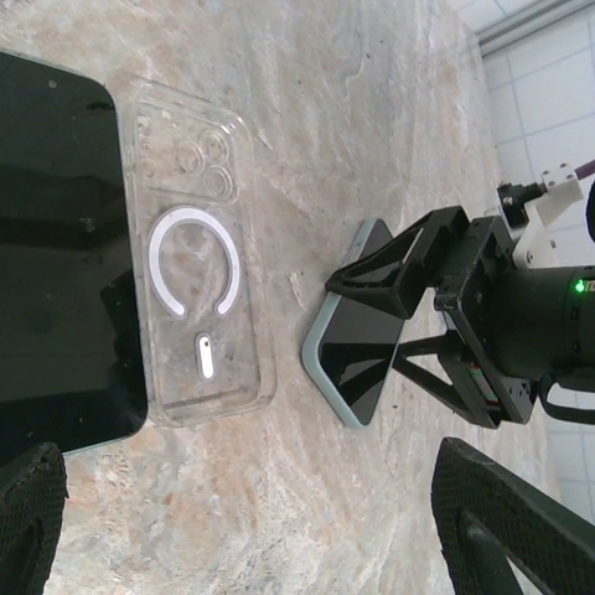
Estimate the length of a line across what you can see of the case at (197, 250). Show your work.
True span ≈ 16.4 cm
Edge pixels: (181, 93), (214, 417)
Apparent span = √((214 − 181)² + (417 − 93)²) = 326 px
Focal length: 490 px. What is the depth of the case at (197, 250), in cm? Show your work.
Distance from the camera = focal length × true span / apparent span = 490 × 16.4 / 326 = 24.7 cm
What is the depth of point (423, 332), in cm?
40.3
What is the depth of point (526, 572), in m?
0.065
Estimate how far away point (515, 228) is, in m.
0.274
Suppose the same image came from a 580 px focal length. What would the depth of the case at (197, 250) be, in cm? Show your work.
Distance from the camera = focal length × true span / apparent span = 580 × 16.4 / 326 = 29.2 cm
